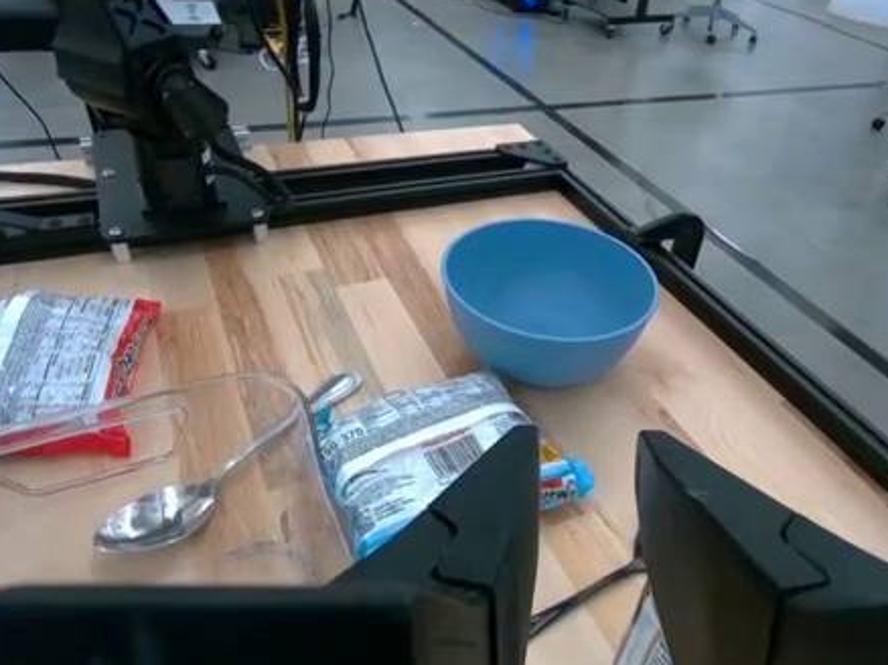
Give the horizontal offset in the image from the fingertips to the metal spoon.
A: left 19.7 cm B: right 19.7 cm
A
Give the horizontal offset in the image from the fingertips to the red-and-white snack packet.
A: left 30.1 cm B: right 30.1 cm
A
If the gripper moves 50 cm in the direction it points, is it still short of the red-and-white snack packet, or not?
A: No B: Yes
A
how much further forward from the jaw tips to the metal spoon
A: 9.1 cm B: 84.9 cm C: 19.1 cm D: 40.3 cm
C
